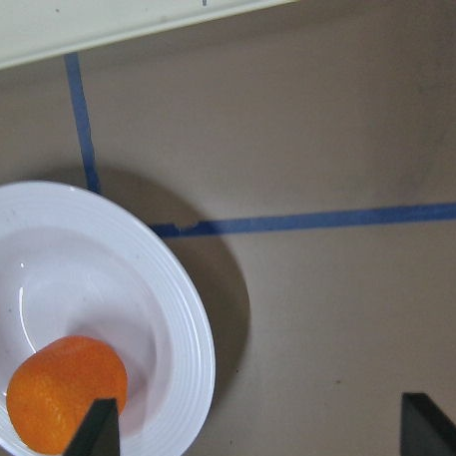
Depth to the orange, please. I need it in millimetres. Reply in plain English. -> 294 mm, roughly.
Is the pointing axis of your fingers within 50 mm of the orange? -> No.
